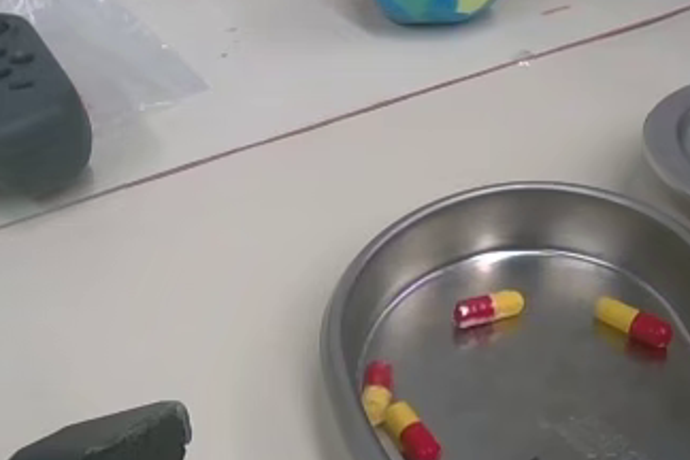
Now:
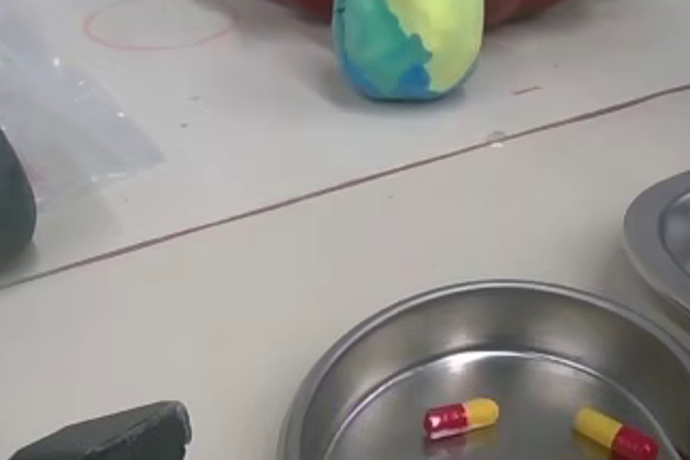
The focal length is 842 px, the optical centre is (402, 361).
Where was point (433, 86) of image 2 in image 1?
[461, 7]
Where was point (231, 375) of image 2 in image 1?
[276, 277]
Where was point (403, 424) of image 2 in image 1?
[436, 316]
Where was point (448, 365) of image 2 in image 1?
[477, 264]
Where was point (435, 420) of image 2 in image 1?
[464, 310]
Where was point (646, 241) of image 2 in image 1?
[665, 145]
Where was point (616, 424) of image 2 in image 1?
[634, 311]
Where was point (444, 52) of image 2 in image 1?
out of view
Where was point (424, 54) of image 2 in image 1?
out of view
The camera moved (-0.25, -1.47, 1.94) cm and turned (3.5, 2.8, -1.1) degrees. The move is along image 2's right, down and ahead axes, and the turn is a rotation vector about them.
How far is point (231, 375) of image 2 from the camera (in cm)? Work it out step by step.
Same point in image 1: (276, 277)
Lens distortion: small
Corrected for the turn = (276, 277) rotated by (-3.5, -2.8, 1.1) degrees = (235, 325)
Shift in y = 325 - 375 = -50 px
Pixels from centre = 325 - 361 = -36 px
Depth = (focal length * move down - pixels from centre * move ahead) / shift = (842 * (-1.47) - (-36) * 1.94) / (-50) = (-1237.74 - (-69.84)) / (-50) = -1167.9 / (-50) = 23.4 cm
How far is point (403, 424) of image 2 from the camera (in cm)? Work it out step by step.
Same point in image 1: (436, 316)
Lens distortion: small
Corrected for the turn = (436, 316) rotated by (-3.5, -2.8, 1.1) degrees = (395, 368)
Shift in y = 368 - 424 = -56 px
Pixels from centre = 368 - 361 = 7 px
Depth = (focal length * move down - pixels from centre * move ahead) / shift = (842 * (-1.47) - 7 * 1.94) / (-56) = (-1237.74 - 13.58) / (-56) = -1251.32 / (-56) = 22.3 cm
